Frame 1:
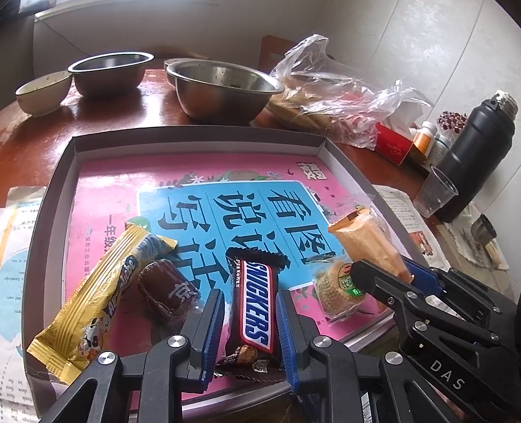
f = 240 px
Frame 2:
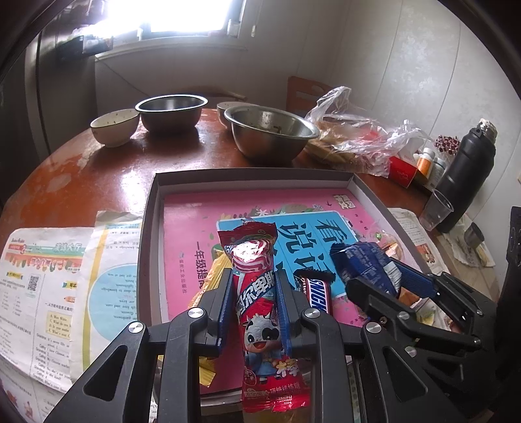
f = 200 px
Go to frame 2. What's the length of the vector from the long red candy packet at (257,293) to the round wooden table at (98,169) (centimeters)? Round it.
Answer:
around 34 centimeters
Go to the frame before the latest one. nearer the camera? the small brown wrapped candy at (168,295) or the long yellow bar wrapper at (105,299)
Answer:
the long yellow bar wrapper
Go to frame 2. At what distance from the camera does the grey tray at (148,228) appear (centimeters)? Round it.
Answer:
around 17 centimeters
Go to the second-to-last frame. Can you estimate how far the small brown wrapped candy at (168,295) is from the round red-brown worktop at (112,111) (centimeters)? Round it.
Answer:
around 32 centimeters
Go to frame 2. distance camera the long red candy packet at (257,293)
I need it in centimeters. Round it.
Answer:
around 10 centimeters
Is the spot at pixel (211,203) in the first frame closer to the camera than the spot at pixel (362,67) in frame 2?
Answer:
yep
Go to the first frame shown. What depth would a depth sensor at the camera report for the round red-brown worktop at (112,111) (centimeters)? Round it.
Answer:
around 29 centimeters
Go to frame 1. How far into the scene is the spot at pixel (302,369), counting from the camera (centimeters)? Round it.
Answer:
around 6 centimeters
